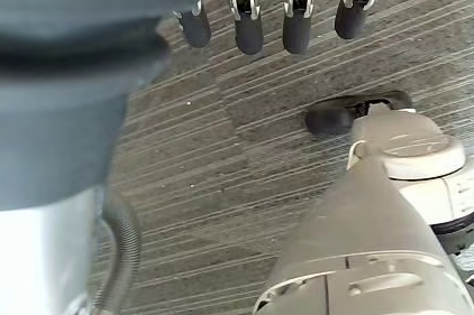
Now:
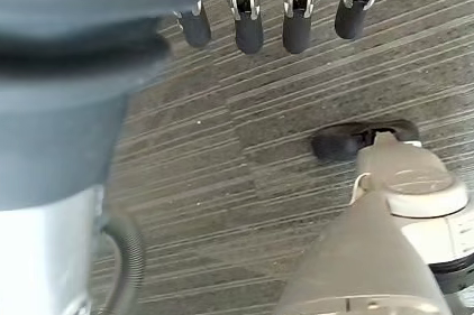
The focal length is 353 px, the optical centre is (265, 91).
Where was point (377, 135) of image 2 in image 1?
[371, 106]
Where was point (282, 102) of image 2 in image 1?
[273, 78]
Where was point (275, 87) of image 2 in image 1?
[266, 63]
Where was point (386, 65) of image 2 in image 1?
[378, 35]
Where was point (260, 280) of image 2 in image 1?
[257, 258]
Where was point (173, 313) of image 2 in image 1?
[172, 295]
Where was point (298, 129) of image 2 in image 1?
[290, 105]
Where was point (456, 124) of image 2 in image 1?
[450, 93]
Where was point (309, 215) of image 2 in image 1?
[305, 191]
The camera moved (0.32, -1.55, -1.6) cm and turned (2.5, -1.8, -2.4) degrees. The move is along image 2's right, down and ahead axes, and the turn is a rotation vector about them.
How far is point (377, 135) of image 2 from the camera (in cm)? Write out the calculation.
In image 1: (371, 106)
Lens distortion: small
Without the rotation = (371, 106) rotated by (-2.5, 1.8, 2.4) degrees = (382, 126)
Disparity in y = 126 - 135 = -9 px, too small to triangulate
Depth by eye ≈ 57.4 cm
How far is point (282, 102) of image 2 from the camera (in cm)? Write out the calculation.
In image 1: (273, 78)
Lens distortion: small
Without the rotation = (273, 78) rotated by (-2.5, 1.8, 2.4) degrees = (284, 94)
Disparity in y = 94 - 102 = -8 px, too small to triangulate
Depth by eye ≈ 67.0 cm
